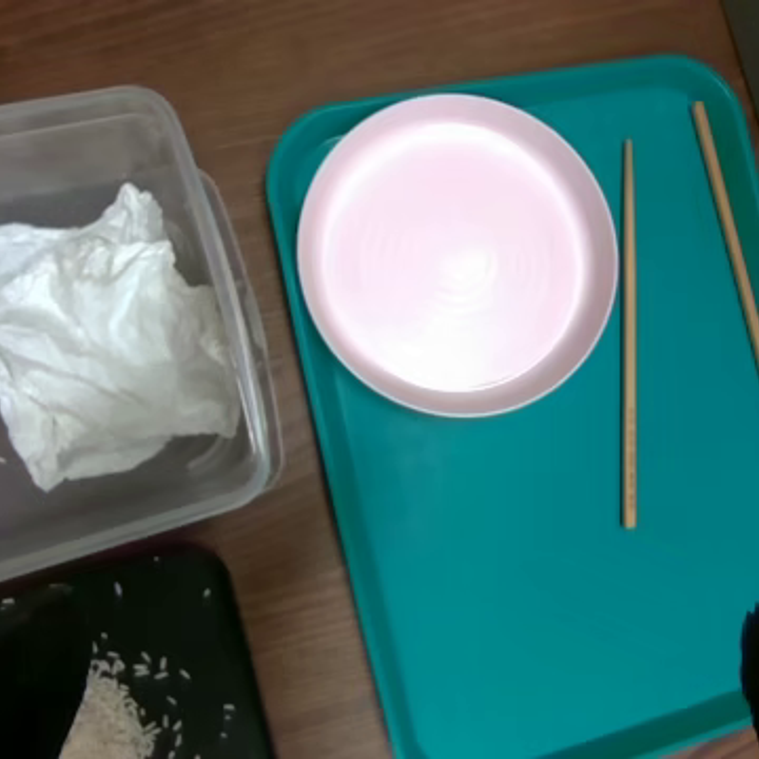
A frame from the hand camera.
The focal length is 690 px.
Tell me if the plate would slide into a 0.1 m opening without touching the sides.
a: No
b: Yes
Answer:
a
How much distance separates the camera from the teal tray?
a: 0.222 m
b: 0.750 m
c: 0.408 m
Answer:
c
